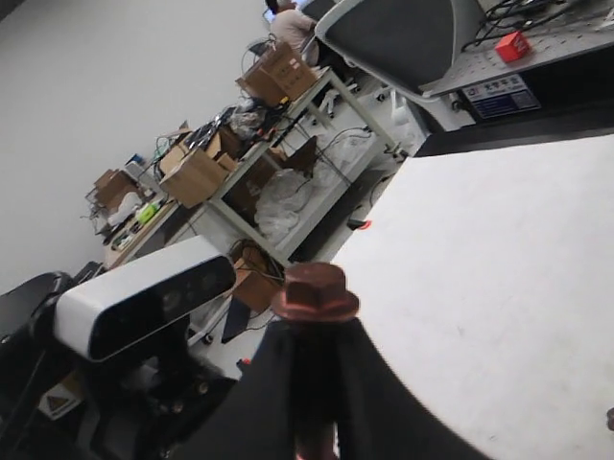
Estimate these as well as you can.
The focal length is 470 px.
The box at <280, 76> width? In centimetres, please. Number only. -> 30.9
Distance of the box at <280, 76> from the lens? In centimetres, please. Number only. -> 244.7
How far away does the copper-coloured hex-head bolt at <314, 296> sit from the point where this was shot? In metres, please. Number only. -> 0.101
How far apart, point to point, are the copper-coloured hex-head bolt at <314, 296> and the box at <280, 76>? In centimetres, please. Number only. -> 246.1
